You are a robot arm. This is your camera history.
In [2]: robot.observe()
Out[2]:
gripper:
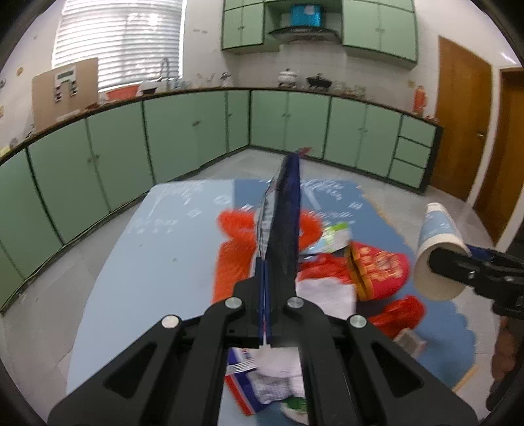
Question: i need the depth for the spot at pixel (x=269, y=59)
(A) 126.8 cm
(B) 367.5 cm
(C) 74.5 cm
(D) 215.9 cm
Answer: (D)

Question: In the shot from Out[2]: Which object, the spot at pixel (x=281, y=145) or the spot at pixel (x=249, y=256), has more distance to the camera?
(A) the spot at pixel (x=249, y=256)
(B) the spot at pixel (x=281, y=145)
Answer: (B)

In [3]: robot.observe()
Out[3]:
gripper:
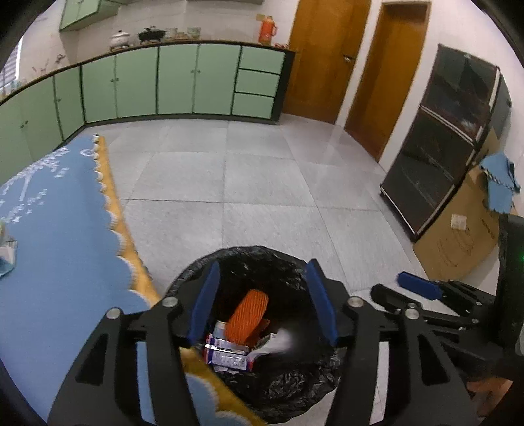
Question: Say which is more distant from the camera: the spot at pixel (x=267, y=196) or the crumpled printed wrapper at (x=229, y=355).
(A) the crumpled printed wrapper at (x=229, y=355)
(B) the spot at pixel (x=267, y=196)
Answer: (B)

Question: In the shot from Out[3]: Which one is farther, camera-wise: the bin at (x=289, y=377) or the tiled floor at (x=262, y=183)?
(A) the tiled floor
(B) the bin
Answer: (A)

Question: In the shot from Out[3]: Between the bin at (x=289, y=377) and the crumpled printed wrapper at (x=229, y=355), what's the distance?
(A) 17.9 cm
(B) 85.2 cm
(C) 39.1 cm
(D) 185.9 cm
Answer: (A)

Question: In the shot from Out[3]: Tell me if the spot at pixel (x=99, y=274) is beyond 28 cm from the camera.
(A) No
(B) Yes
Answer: (A)

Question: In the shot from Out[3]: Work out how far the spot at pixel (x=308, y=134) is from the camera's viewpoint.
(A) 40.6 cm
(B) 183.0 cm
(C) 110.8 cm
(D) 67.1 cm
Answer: (B)

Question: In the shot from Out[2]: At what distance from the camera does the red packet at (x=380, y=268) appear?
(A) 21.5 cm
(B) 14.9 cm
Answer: (A)

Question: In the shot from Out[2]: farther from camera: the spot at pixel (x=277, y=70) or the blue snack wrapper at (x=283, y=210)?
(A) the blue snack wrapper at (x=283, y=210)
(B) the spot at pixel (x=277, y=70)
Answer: (B)

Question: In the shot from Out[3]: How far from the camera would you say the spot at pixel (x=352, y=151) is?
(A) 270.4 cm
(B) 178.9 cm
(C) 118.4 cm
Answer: (B)

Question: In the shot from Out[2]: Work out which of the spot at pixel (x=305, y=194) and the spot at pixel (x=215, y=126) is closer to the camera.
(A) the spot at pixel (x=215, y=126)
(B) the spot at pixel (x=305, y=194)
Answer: (B)

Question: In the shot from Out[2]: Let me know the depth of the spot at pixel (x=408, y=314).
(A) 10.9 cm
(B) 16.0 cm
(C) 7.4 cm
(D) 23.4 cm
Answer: (B)

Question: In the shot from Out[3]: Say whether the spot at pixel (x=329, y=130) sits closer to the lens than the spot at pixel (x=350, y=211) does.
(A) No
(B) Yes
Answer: (A)

